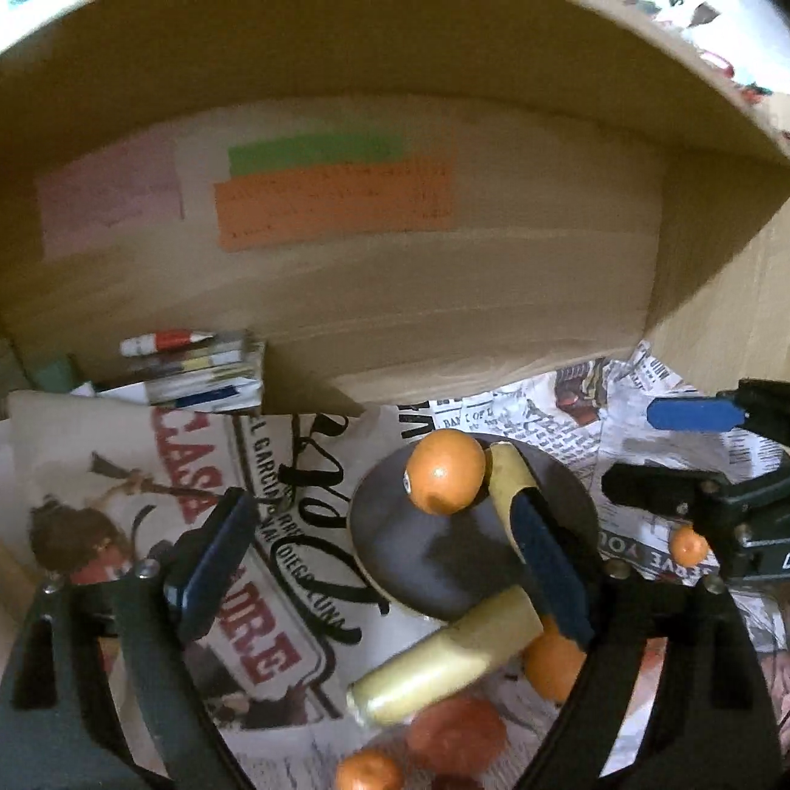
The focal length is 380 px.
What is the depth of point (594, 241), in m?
0.357
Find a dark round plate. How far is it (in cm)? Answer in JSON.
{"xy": [438, 566], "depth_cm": 24.4}
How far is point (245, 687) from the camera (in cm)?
16.6
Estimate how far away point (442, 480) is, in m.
0.258
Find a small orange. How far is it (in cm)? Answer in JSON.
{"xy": [445, 467], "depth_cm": 25.9}
